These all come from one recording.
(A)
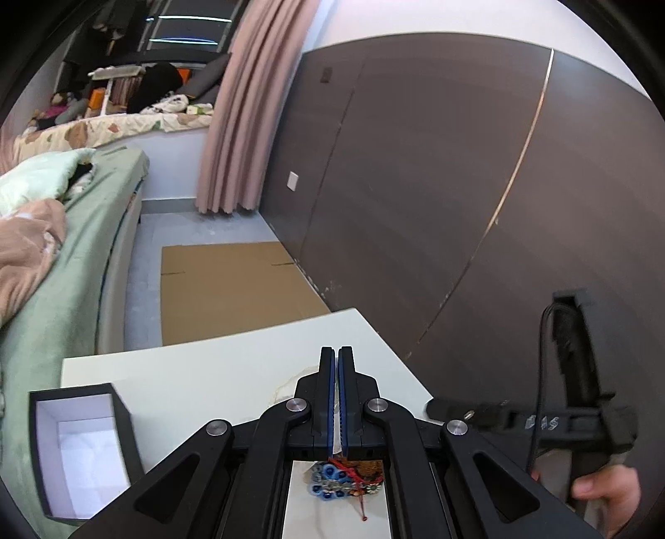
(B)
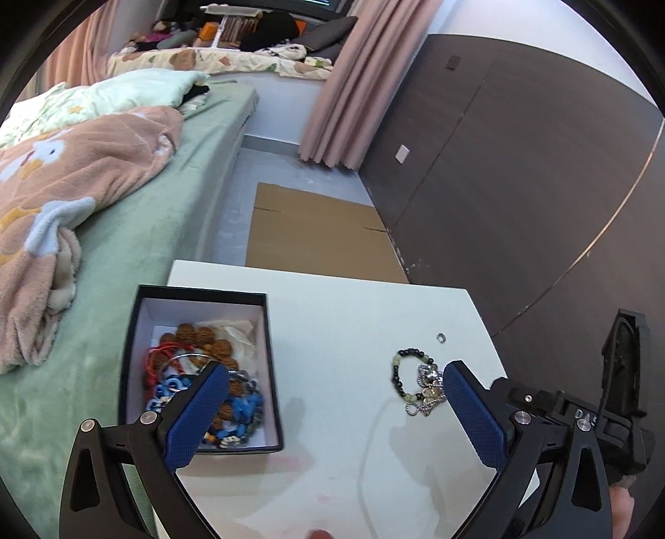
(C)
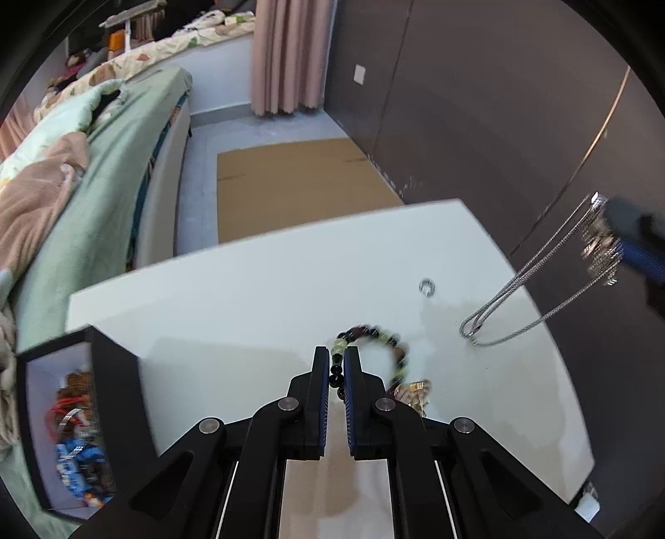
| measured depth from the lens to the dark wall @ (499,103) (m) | 0.400 |
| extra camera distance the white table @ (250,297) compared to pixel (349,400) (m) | 0.097 |
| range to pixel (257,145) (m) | 1.055 |
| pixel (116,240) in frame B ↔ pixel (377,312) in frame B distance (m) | 0.339 |
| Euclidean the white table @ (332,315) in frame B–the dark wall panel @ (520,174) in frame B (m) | 0.765 |
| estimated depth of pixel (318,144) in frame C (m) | 1.093 |
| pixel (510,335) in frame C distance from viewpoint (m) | 0.184 |
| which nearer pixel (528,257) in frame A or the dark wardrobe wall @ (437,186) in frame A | pixel (528,257) in frame A |
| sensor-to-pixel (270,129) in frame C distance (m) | 1.158 |
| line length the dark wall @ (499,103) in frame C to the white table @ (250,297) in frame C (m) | 0.687 |
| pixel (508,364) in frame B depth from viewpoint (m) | 0.600 |
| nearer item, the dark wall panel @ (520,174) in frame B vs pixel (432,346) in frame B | pixel (432,346) in frame B |
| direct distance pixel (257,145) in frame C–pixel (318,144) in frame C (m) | 0.297 |
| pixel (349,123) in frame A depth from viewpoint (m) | 0.872 |
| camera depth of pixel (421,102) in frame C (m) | 0.642 |
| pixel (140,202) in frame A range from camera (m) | 1.083 |
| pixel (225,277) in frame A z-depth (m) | 1.054 |
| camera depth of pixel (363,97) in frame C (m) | 0.925 |
